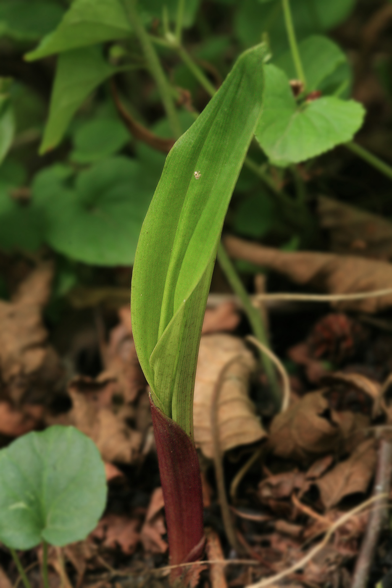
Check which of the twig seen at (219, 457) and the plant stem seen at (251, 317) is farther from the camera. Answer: plant stem
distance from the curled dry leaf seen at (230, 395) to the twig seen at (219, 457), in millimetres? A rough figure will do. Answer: 30
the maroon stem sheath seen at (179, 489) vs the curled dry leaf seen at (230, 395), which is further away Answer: curled dry leaf
